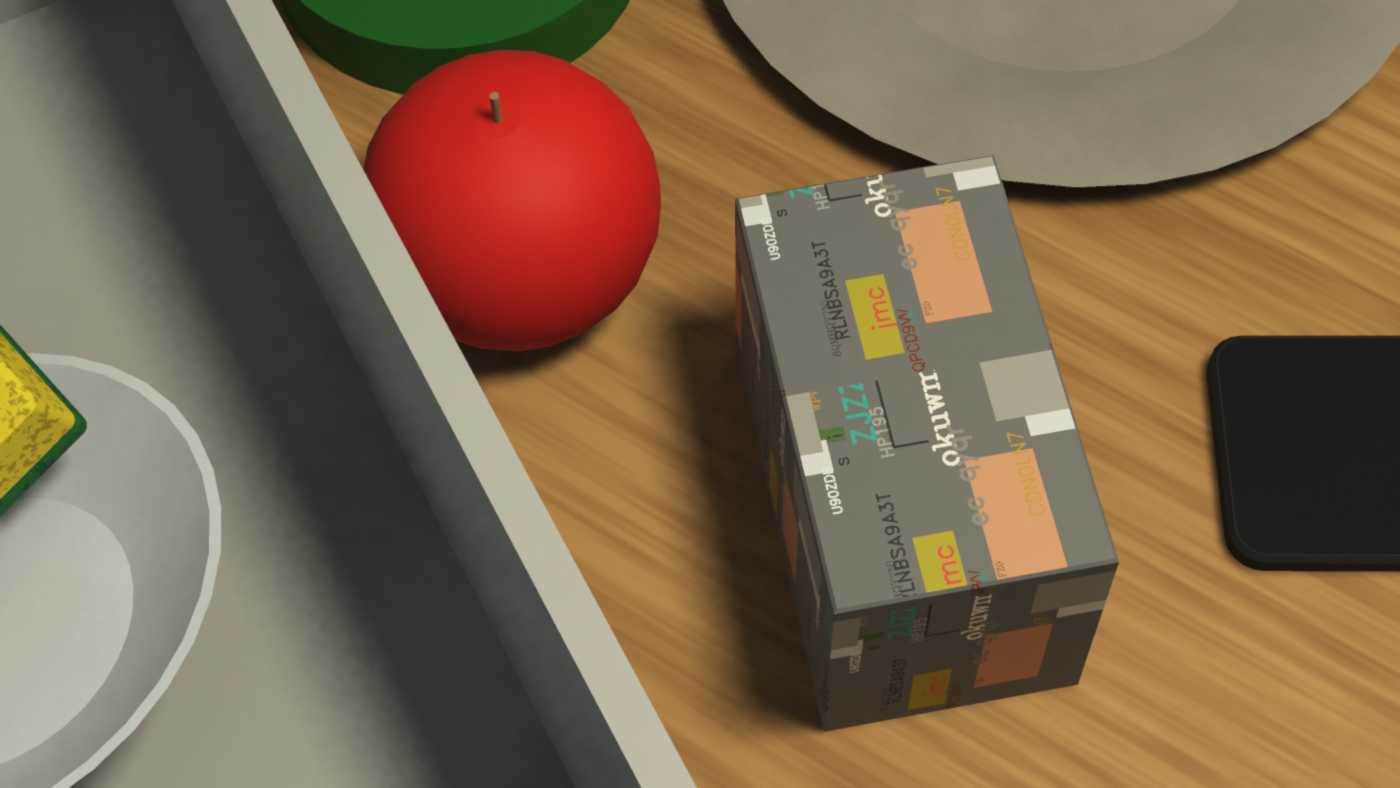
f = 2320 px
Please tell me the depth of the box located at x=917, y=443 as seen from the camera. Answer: Looks like 543 mm.
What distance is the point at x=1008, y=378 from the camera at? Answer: Somewhere near 551 mm.
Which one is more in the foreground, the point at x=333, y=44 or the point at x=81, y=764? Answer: It's the point at x=81, y=764.
